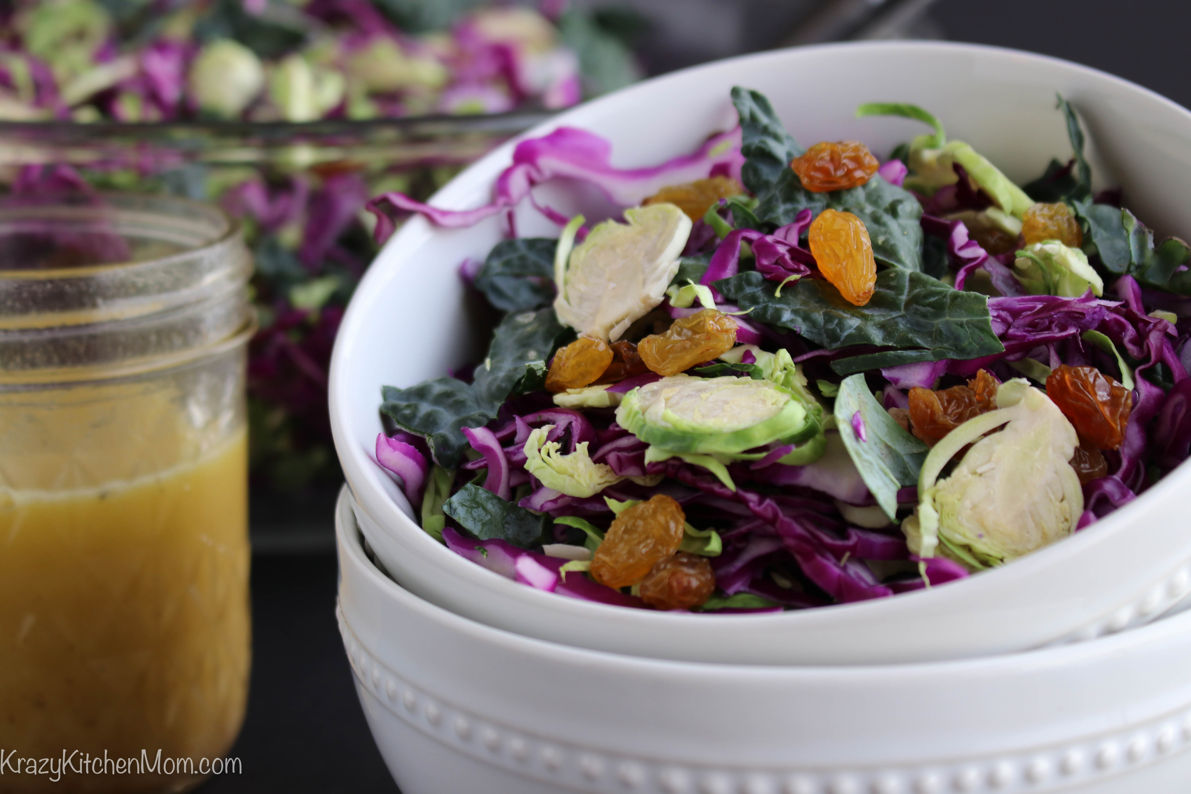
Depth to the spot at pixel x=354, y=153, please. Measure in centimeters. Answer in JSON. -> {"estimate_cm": 29.8}
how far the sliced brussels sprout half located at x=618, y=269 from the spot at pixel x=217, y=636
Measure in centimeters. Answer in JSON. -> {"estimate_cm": 10.7}
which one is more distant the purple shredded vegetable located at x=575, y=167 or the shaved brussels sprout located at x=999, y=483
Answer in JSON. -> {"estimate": "purple shredded vegetable"}
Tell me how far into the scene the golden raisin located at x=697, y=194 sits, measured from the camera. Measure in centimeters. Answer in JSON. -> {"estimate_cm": 25.6}
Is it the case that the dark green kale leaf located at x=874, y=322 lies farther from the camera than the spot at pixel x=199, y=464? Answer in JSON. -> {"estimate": false}
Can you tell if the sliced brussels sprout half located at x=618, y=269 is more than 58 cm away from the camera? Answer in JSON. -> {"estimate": false}
